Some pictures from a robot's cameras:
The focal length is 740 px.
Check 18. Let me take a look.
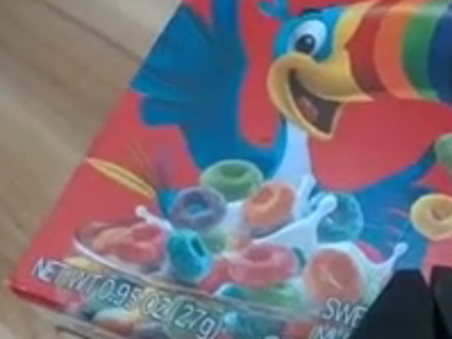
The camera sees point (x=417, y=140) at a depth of 12.2 centimeters.
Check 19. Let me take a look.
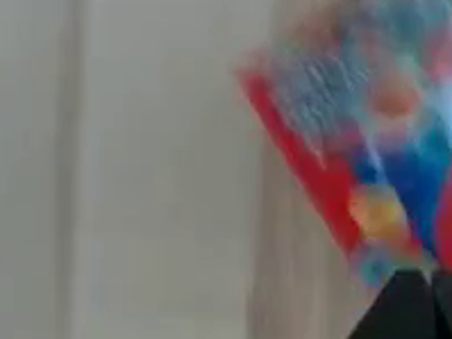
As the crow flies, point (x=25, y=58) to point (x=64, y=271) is 5.0 centimeters.
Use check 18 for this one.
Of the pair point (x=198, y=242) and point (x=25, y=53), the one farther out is point (x=25, y=53).
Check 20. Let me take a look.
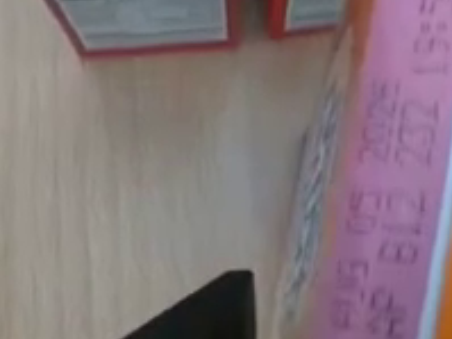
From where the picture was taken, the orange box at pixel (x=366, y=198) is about 7.3 centimeters away.
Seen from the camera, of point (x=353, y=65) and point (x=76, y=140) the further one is point (x=76, y=140).
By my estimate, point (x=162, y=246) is 19.1 centimeters from the camera.
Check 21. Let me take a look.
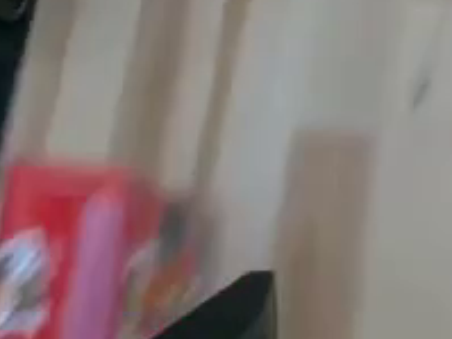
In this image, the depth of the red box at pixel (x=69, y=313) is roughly 22.3 centimeters.
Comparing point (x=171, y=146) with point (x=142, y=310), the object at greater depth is point (x=171, y=146).
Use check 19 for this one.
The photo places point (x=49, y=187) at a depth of 17.8 centimeters.
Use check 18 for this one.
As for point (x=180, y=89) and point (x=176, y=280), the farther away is point (x=180, y=89).
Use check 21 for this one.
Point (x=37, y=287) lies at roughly 22.7 centimeters from the camera.
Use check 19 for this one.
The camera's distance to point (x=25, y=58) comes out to 17.7 centimeters.
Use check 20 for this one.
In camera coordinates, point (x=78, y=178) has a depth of 19.6 centimeters.
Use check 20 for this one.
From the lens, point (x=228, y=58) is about 20.3 centimeters away.
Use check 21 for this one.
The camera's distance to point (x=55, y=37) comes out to 38.3 centimeters.
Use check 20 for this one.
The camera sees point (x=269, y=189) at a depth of 19.5 centimeters.
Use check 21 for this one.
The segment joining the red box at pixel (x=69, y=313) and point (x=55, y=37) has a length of 19.6 centimeters.
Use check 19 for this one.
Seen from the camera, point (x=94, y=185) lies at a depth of 17.6 centimeters.
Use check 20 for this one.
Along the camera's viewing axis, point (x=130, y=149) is 19.8 centimeters out.
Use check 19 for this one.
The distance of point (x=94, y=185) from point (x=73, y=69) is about 2.7 centimeters.
